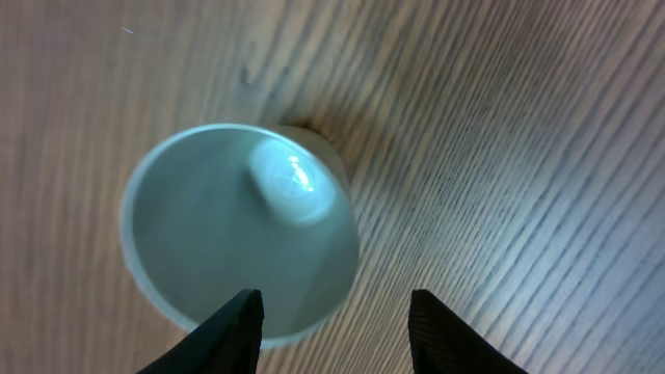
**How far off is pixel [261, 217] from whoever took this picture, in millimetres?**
Around 176 mm

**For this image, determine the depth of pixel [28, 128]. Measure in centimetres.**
Around 19.4 cm

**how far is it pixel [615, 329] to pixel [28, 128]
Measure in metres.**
Around 0.354 m

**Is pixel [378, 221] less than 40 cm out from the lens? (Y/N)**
Y

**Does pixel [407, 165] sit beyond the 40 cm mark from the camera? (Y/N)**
N

